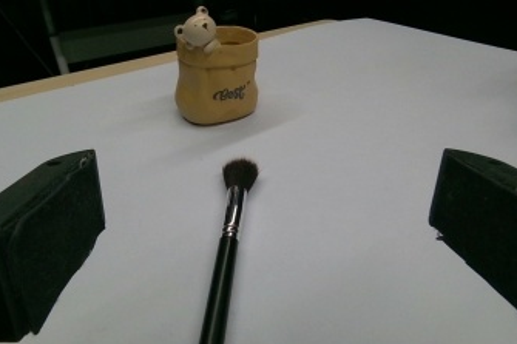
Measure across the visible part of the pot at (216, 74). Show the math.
True span ≈ 7.0 cm
Edge pixels: (179, 66), (255, 66)
Span in pixels = 255 - 179 = 76 px
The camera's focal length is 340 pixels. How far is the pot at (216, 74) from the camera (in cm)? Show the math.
Distance from the camera = focal length × true span / span in pixels = 340 × 7.0 / 76 = 31.3 cm
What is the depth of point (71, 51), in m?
1.571
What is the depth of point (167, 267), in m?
0.193
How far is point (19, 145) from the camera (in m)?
0.290
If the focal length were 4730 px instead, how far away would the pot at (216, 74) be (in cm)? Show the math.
Distance from the camera = focal length × true span / span in pixels = 4730 × 7.0 / 76 = 435.7 cm
